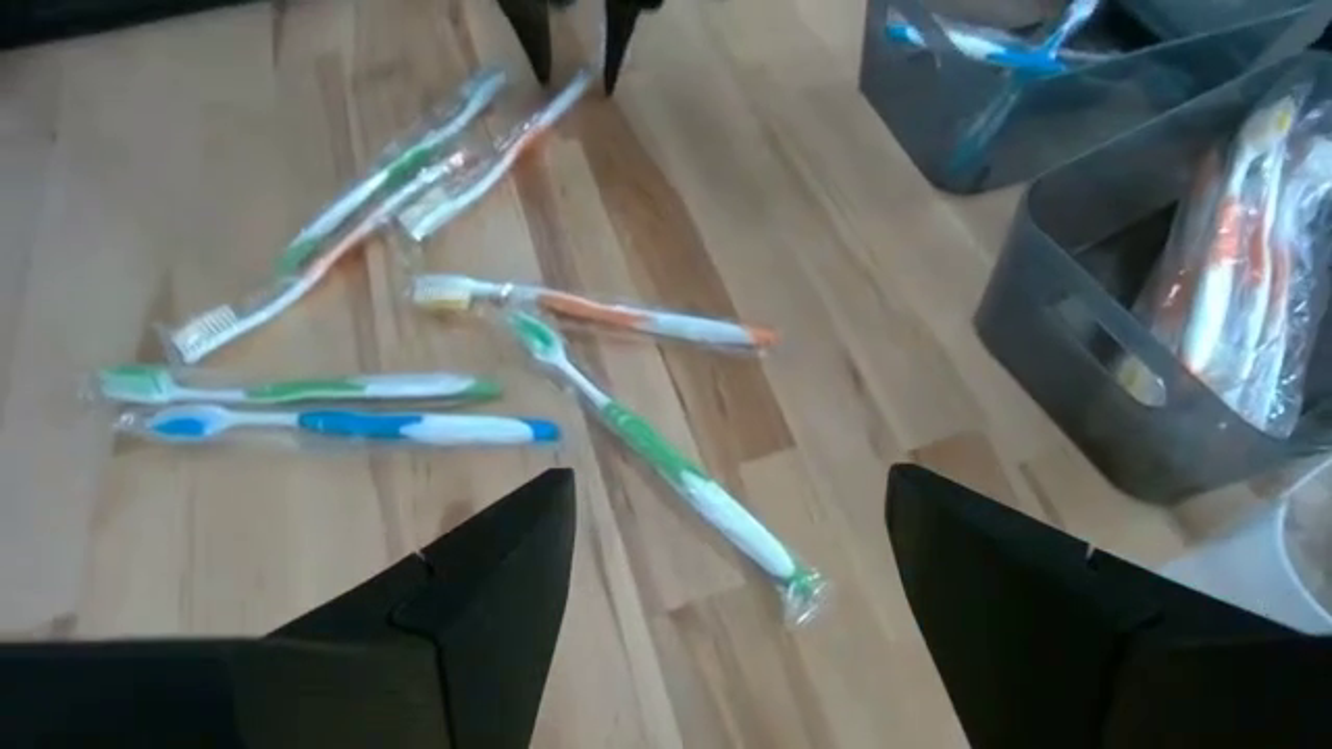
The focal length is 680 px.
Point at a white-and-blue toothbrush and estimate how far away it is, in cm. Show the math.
Pixel: (177, 423)
Endpoints: (119, 422), (558, 429)
Size in the image = √((558 - 119)² + (429 - 422)²) = 439 px
Actual size ≈ 21.4 cm
Depth = focal length × actual size / size in the image = 680 × 21.4 / 439 = 33.1 cm
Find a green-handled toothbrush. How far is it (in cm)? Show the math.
Pixel: (136, 383)
Endpoints: (98, 384), (496, 384)
Size in the image = 496 - 98 = 398 px
Actual size ≈ 19.5 cm
Depth = focal length × actual size / size in the image = 680 × 19.5 / 398 = 33.3 cm
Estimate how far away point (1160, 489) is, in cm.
28.5
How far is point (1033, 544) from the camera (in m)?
0.076
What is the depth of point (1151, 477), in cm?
28.4
